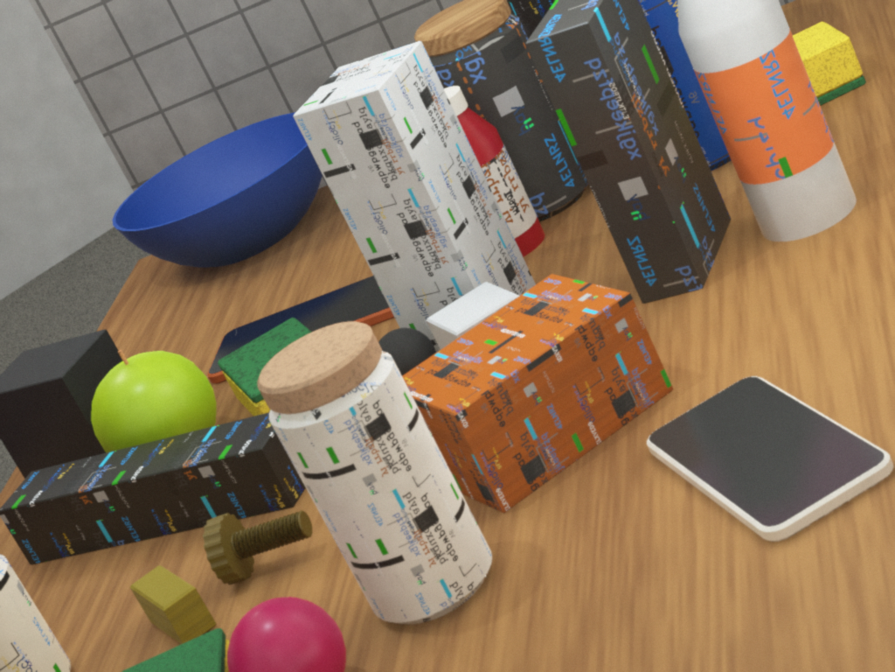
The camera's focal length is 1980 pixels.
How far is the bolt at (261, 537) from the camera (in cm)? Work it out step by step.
Real size ≈ 6.0 cm
Edge pixels: (206, 556), (311, 521)
Apparent size = √((311 - 206)² + (556 - 521)²) = 111 px
Distance = focal length × real size / apparent size = 1980 × 6.0 / 111 = 107.0 cm
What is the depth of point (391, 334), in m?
1.22
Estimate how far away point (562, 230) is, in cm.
136.1
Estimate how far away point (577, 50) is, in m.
1.12
